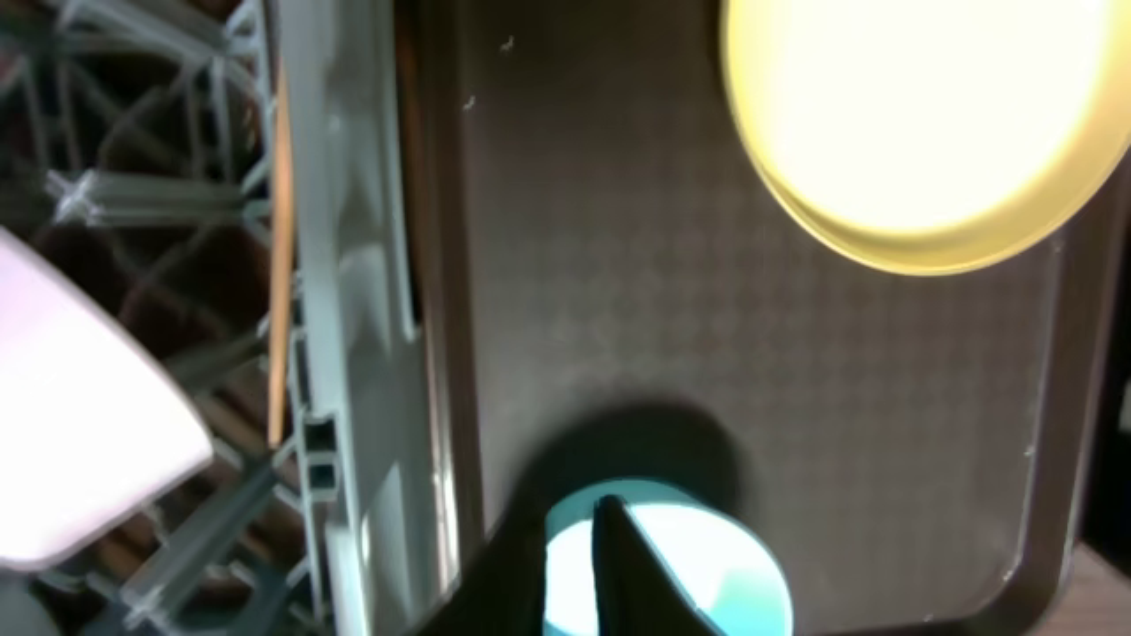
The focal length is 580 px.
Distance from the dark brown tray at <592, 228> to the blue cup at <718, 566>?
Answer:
Best guess: 15.7 cm.
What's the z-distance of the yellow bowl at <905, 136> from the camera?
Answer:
Around 24.3 cm.
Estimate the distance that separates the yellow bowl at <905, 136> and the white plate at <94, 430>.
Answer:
Around 29.9 cm, point to point.
